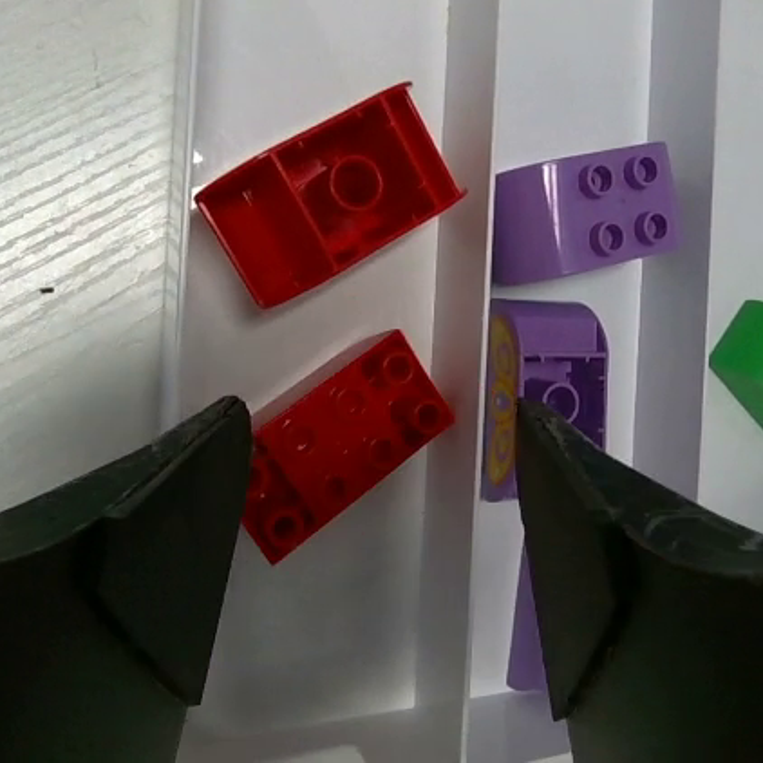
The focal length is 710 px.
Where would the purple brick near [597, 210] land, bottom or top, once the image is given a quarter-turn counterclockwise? Top.
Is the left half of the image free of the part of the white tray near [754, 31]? Yes.
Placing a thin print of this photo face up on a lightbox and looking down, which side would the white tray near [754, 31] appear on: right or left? Right.
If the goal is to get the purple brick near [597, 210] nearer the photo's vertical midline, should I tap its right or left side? Right.
